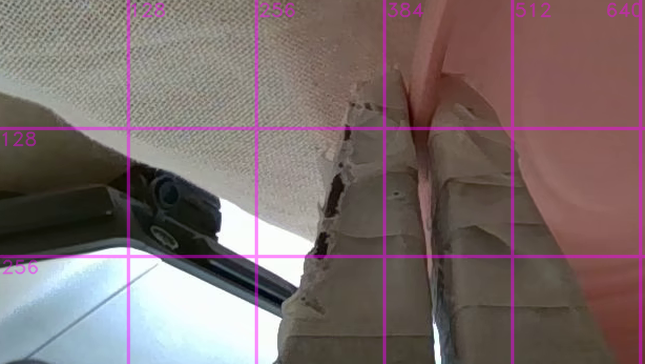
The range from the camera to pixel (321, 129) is 15 cm.
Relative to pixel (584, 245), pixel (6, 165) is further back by 42 cm.
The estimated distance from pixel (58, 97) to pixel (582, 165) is 13 cm.
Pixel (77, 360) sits 43 cm from the camera.
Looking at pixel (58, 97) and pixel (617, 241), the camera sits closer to pixel (58, 97).
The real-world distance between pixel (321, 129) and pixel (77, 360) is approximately 35 cm.
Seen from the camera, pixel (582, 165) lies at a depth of 19 cm.
